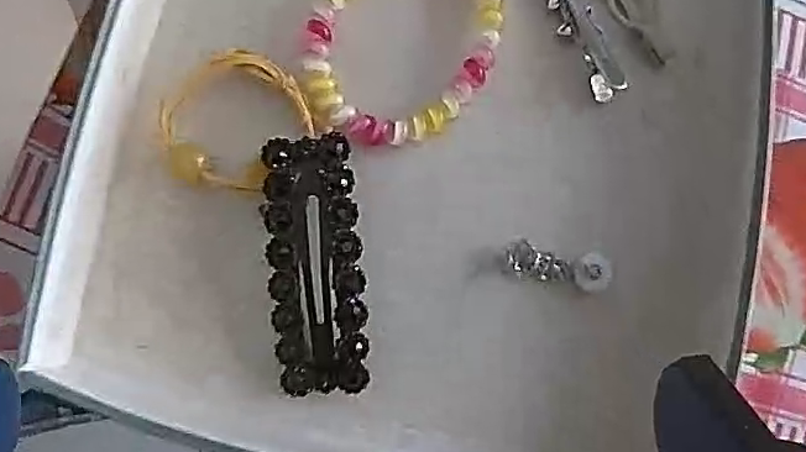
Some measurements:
the black beaded clip measured width: 1.1 inches.
the black beaded clip longest visible dimension: 3.1 inches.
sensor-to-grey tray distance: 9.0 inches.
the grey tray @ [750, 33]–the small silver earring @ [553, 266] distance: 4.1 inches.
the black beaded clip camera range: 9.0 inches.
